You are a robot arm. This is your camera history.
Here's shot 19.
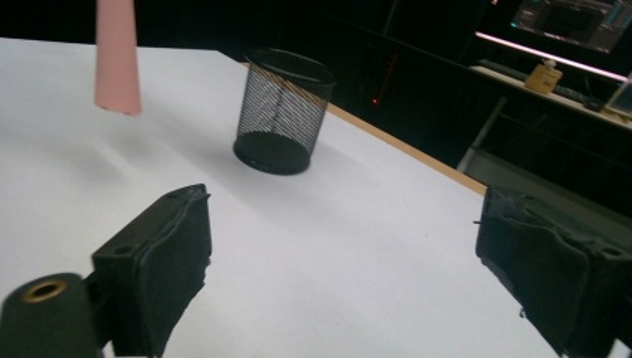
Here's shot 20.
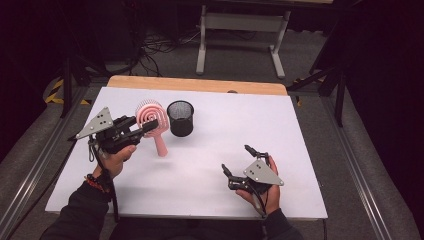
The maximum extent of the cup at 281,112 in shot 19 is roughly 12.7 cm.
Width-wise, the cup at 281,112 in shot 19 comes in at 7.7 cm.
